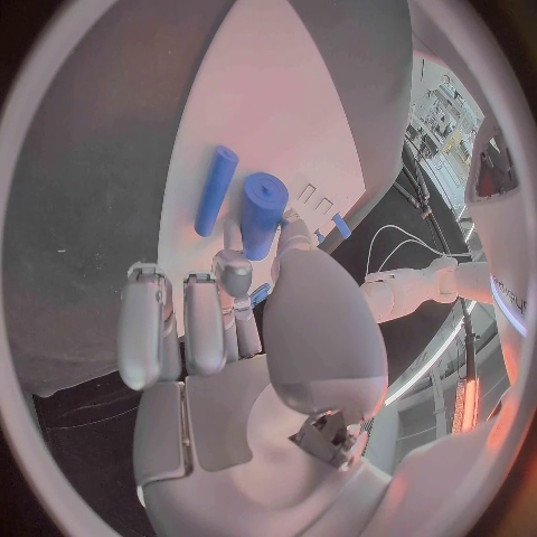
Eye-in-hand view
Query: real length of the thin blue stick located at (x=216, y=189)?
Result: Roughly 5.3 centimetres
